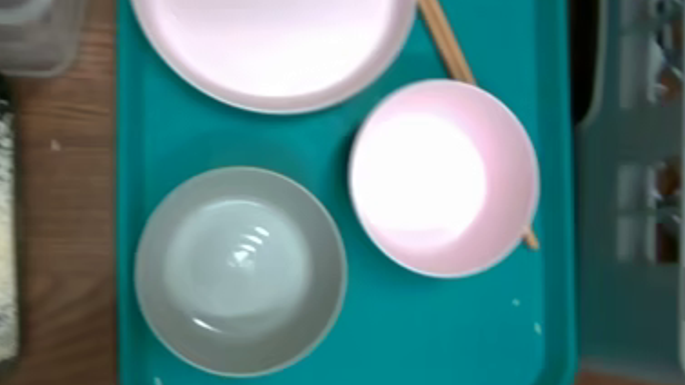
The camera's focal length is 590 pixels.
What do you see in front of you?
I see a teal tray holding a grey bowl, a pink bowl, a pale pink dish and what look like wooden chopsticks, with a grey slotted plastic container to the right and a wooden surface to the left.
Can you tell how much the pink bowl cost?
No, I can't tell its price from a photo.
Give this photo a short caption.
Tableware on a teal tray
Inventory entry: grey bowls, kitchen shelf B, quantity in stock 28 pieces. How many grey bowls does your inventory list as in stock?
28 pieces
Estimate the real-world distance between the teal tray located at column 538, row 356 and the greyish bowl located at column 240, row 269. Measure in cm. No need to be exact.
~22 centimeters
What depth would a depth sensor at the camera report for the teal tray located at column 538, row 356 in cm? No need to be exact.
~42 centimeters
